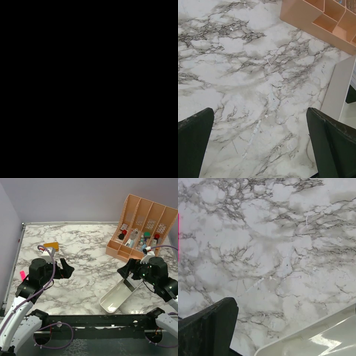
### Could you figure out which of pixel column 322, row 320 and pixel column 215, row 220 is farther away?
pixel column 215, row 220

### Which is nearer in depth, pixel column 271, row 295 or pixel column 193, row 285?
pixel column 271, row 295

### In three-dimensional space, how far apart are pixel column 271, row 295 and pixel column 215, row 220 (centimeters)? Number only.
27.9

